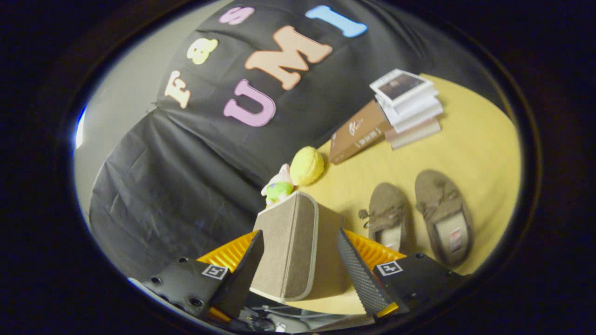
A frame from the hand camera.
From the lens, point (393,171) is about thirty-six centimetres away.
From the lens, point (223,176) is about ninety-nine centimetres away.
From the lens, point (213,141) is about ninety-four centimetres away.
From the lens, point (389,149) is about forty-one centimetres away.
